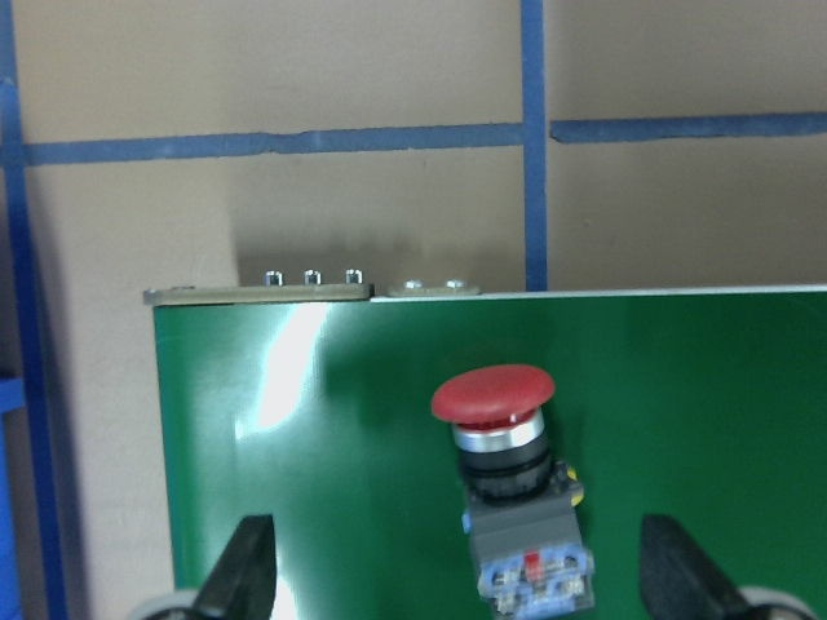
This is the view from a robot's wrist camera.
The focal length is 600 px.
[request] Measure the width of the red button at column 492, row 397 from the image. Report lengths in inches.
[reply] 0.8 inches
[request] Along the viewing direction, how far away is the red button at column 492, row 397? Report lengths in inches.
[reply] 8.0 inches
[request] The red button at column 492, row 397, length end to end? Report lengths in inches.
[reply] 1.6 inches
